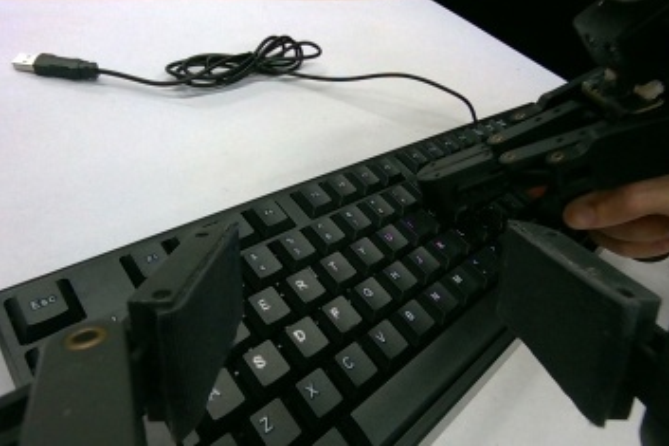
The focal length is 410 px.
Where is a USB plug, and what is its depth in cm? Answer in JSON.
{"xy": [50, 65], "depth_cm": 25.4}
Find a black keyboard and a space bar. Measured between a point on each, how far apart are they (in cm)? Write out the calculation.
Black keyboard: pixel (370, 336), depth ≈ 16.7 cm
Space bar: pixel (402, 399), depth ≈ 15.5 cm
Difference in the image plane ≈ 2.3 cm
Depth difference = 16.7 - 15.5 = 1.2 cm
Straight-line distance = sqrt(difference in the image plane^2 + depth difference^2) = sqrt(2.3^2 + 1.2^2) = 2.6 cm
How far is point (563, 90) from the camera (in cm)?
21.8
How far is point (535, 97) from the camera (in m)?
0.456
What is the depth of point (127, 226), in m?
0.197
